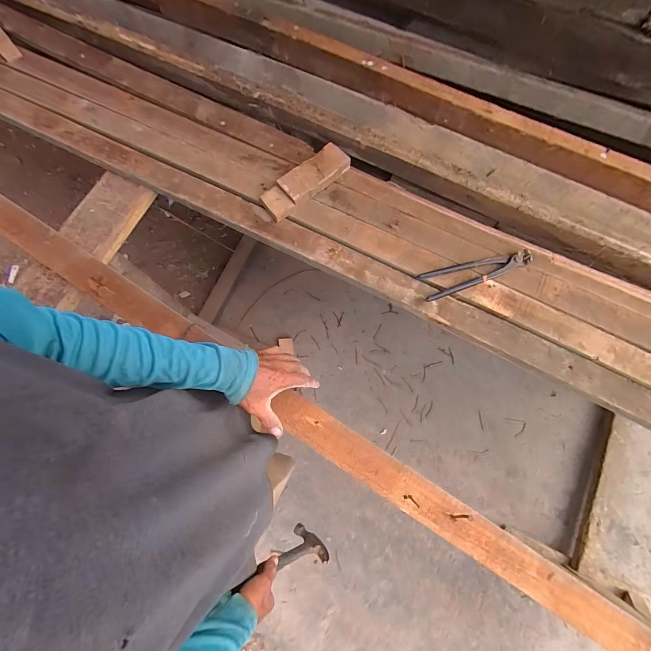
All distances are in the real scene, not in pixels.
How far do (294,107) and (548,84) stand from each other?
518mm

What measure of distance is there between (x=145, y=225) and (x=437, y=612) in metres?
1.984

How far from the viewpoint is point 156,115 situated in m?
0.742

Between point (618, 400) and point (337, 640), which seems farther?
point (337, 640)

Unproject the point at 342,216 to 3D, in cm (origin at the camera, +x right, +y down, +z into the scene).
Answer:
(3.6, -22.6, 67.0)

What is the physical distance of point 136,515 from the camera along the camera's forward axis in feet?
0.790

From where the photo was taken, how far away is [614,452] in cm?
125.3

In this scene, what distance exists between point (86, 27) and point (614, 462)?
6.992ft

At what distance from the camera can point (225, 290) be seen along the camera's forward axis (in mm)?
1454

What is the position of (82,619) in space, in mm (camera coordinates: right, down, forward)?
(-140, 169, 187)

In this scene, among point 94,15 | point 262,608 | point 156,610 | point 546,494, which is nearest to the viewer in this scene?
point 156,610

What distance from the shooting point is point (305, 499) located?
4.094 ft

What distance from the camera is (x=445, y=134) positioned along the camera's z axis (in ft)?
2.139

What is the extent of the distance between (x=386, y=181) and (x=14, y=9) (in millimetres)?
1028

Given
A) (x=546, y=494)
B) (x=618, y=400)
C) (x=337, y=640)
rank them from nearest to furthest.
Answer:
(x=618, y=400), (x=337, y=640), (x=546, y=494)

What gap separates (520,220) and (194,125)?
0.729 metres

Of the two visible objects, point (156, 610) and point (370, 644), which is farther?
point (370, 644)

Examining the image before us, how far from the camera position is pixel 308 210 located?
67.4 cm

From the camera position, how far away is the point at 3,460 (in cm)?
17.3

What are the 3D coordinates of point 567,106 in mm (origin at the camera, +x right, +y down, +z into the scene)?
(475, -428, 635)

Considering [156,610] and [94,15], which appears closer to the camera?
[156,610]

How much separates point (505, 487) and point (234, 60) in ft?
5.207

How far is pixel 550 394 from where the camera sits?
134.9 cm
